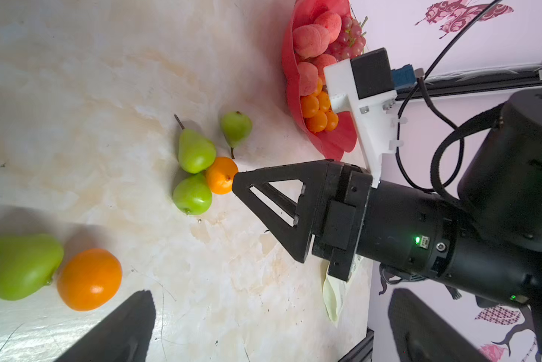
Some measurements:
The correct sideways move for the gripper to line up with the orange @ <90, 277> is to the left.
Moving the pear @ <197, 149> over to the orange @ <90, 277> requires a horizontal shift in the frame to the left.
